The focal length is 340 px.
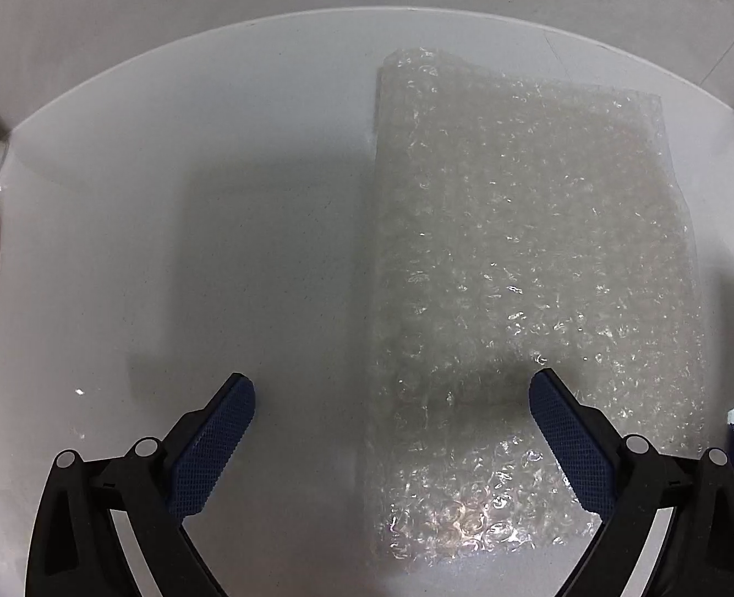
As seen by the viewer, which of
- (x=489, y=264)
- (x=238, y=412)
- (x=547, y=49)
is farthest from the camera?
(x=547, y=49)

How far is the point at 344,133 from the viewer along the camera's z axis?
5.59 inches

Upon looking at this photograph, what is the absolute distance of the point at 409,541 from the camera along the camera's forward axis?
0.103 meters

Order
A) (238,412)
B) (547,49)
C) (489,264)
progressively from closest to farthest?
(238,412) < (489,264) < (547,49)

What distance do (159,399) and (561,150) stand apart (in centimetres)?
21.8

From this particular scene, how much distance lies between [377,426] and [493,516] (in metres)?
0.059

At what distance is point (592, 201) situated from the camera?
0.425 ft

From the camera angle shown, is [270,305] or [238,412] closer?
[238,412]

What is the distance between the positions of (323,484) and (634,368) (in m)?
0.137

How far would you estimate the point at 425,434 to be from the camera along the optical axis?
112mm

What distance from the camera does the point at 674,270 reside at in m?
0.120

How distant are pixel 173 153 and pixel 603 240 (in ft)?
0.714

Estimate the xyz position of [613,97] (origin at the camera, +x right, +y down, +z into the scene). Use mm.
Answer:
(158, -130, 147)

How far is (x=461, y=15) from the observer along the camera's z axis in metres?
0.165

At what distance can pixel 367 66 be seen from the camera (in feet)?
0.501

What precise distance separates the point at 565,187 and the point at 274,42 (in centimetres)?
19.1

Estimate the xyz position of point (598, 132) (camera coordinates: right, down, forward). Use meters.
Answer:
(0.128, -0.092, 0.139)

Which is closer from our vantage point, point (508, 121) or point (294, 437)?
point (294, 437)

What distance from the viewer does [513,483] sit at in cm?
10.6

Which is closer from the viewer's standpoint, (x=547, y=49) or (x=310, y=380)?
(x=310, y=380)

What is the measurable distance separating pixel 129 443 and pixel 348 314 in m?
0.118

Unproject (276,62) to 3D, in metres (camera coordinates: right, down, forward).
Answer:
(-0.056, -0.136, 0.158)

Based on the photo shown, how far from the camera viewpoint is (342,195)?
0.134 meters
